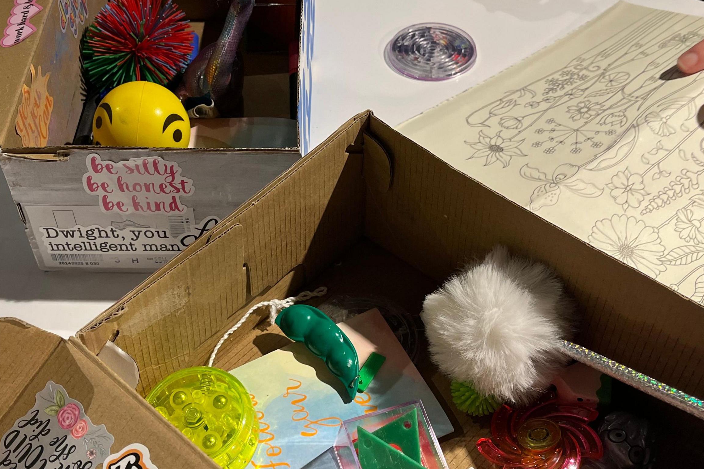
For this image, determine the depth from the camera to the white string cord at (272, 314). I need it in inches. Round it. 22 in
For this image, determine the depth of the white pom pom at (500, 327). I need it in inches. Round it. 19 in
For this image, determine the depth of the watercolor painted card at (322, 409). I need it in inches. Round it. 21 in
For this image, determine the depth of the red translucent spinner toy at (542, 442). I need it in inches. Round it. 19 in
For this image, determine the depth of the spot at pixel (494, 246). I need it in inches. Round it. 20 in
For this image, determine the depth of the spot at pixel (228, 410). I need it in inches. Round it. 20 in
